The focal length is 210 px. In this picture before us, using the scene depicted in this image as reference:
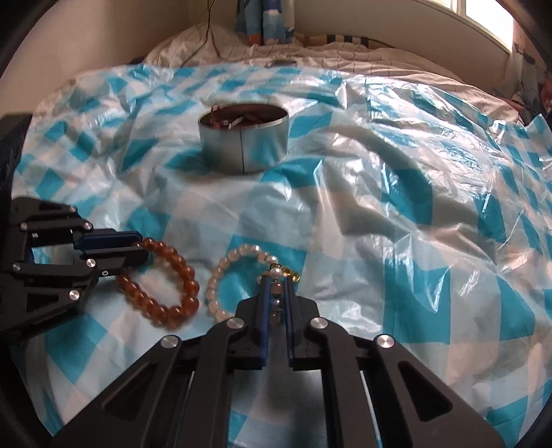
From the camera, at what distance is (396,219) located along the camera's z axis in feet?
0.504

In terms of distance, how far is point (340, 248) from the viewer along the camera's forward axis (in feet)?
0.469

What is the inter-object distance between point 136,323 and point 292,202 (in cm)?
15.0

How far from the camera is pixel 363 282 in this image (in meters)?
0.124

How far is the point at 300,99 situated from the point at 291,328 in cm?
35.4

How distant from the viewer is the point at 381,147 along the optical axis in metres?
0.195

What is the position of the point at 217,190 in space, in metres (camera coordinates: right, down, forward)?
(-0.051, -0.035, 0.175)

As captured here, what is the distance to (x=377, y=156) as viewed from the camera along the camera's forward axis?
194 millimetres

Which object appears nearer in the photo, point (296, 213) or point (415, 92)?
point (296, 213)

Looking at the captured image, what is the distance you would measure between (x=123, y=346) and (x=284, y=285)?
0.385 feet

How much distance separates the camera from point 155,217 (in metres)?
0.167

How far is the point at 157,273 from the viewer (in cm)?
13.9

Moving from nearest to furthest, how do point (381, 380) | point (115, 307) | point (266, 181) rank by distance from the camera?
point (381, 380) → point (115, 307) → point (266, 181)

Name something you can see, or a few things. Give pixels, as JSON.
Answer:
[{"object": "pale pearl bracelet", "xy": [227, 272]}, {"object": "amber bracelet", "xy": [165, 279]}, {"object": "window", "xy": [483, 17]}]

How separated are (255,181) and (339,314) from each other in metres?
0.129

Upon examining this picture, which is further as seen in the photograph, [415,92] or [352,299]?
[415,92]

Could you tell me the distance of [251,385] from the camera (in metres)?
0.087

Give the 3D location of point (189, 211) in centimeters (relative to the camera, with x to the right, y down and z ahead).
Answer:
(-7.2, -1.6, 16.5)
